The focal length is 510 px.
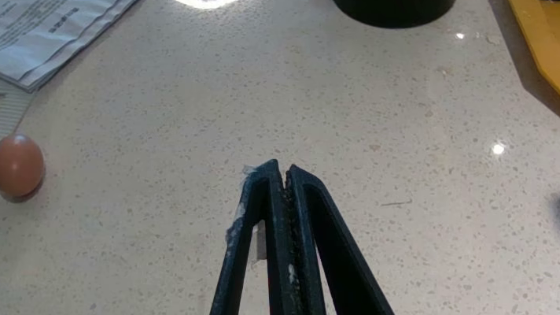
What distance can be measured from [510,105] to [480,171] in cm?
8.4

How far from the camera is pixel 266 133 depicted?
48.1 centimetres

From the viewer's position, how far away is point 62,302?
0.381 meters

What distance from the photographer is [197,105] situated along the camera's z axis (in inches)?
19.88

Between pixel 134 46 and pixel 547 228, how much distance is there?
0.438 metres

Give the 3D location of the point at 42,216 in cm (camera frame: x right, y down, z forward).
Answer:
(-20.9, 5.1, 43.0)

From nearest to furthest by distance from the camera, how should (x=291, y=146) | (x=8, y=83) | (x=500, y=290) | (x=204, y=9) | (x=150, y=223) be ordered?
1. (x=500, y=290)
2. (x=150, y=223)
3. (x=291, y=146)
4. (x=8, y=83)
5. (x=204, y=9)

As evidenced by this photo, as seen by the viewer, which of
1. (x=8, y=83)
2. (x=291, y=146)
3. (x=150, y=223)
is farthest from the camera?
(x=8, y=83)

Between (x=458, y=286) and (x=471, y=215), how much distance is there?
0.212ft

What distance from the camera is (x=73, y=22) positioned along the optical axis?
0.581 m

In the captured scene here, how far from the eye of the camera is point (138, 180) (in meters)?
0.451

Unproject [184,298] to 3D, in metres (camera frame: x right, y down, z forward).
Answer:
(-0.074, 0.108, 0.382)

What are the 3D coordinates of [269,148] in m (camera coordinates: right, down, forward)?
(-0.011, -0.008, 0.469)

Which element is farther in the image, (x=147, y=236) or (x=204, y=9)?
(x=204, y=9)

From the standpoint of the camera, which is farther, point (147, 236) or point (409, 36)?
point (409, 36)

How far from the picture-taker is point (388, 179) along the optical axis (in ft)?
1.458

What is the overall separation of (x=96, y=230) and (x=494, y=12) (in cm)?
46.2

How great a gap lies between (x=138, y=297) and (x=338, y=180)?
19.3cm

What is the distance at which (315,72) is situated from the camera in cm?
52.7

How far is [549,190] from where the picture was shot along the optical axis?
0.434 m

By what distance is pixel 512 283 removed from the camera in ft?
1.265

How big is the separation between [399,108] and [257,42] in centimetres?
16.8

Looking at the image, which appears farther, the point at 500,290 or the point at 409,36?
the point at 409,36
